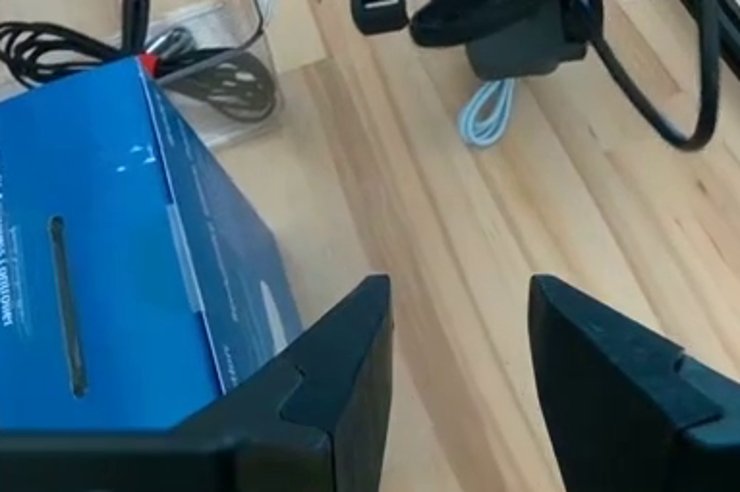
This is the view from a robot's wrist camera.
The blue box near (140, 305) — how far ahead of the fingertips along the approach axis?
[a] 407 millimetres [b] 66 millimetres [c] 222 millimetres [d] 121 millimetres
-> b
How far do I shift left or right to line up with the blue box?
[a] 91 millimetres left [b] 91 millimetres right
-> a
